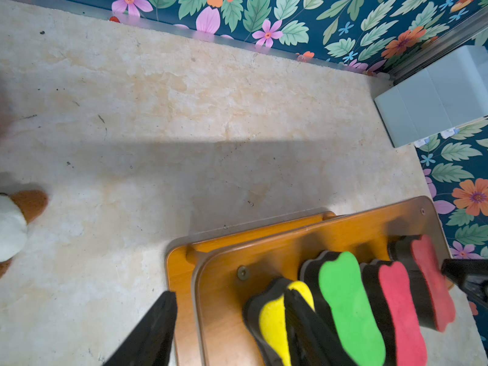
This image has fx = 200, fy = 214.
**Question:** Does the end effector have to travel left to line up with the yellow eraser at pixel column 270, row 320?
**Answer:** no

